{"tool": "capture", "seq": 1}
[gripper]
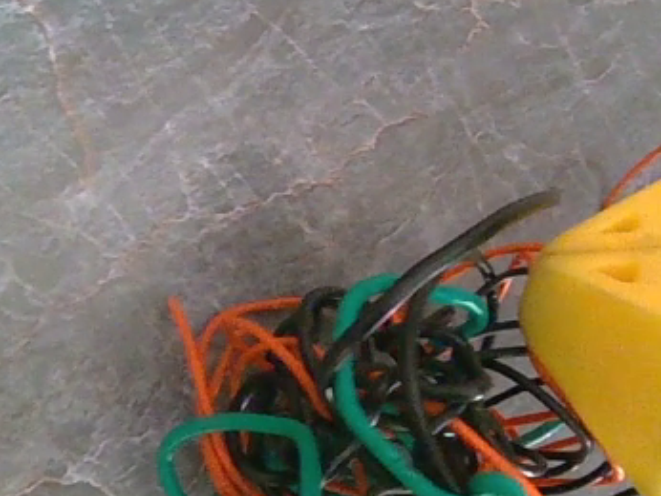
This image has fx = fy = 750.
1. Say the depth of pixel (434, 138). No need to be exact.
18 centimeters
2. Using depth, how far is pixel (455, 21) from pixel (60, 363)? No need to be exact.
12 centimeters
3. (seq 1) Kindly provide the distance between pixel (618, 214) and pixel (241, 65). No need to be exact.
8 centimeters
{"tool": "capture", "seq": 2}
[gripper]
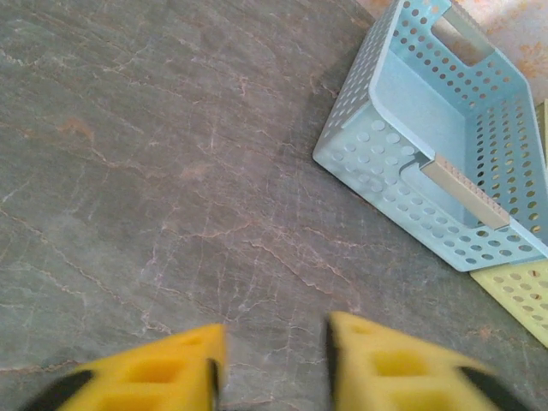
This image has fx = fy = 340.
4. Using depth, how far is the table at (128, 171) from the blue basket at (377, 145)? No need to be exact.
17 centimeters
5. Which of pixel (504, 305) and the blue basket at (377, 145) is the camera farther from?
pixel (504, 305)
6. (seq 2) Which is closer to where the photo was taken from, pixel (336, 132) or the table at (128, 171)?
the table at (128, 171)
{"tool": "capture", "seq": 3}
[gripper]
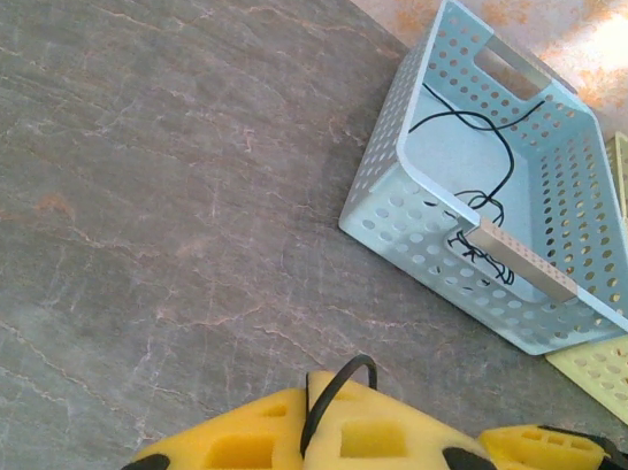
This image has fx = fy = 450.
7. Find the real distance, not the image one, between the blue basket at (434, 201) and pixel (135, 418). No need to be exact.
20 centimeters
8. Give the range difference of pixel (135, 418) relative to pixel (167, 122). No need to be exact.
-9 centimeters
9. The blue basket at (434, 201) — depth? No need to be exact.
27 centimeters
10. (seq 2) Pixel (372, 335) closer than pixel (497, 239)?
yes
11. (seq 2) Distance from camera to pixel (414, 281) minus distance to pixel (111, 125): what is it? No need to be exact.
8 centimeters
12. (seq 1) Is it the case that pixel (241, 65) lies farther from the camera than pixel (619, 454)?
yes
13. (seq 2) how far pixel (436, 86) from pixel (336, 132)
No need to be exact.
30 centimeters
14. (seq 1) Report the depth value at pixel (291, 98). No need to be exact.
16 centimeters
